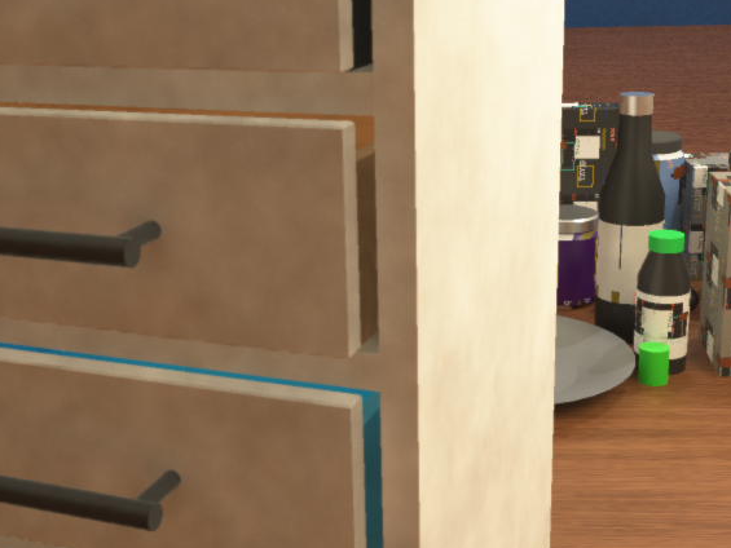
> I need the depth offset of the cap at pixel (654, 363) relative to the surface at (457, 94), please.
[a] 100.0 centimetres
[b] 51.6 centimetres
b
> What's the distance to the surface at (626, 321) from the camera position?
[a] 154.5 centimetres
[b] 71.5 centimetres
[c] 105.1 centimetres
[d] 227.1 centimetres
c
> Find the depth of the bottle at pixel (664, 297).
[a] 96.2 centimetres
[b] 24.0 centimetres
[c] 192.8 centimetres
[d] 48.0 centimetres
a
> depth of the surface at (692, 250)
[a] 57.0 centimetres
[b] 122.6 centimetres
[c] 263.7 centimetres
b
